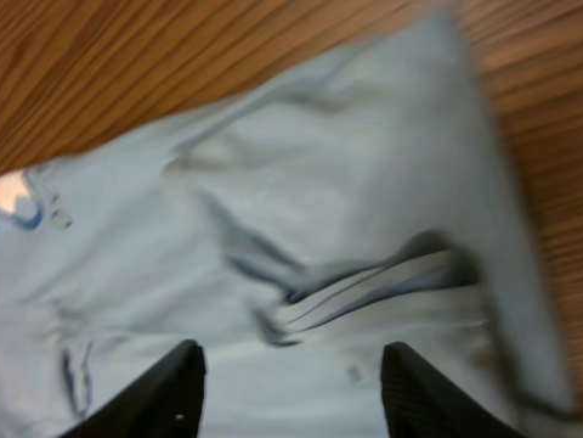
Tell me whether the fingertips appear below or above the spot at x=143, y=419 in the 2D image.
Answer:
The fingertips appear above the spot at x=143, y=419 in the 2D image.
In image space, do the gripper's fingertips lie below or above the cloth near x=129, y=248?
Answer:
The gripper's fingertips appear below the cloth near x=129, y=248 in the camera image.
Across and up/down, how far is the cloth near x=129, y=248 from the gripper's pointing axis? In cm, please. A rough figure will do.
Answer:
It's 11 centimetres left and 6 centimetres down.
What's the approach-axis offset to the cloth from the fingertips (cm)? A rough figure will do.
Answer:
About 16 centimetres.
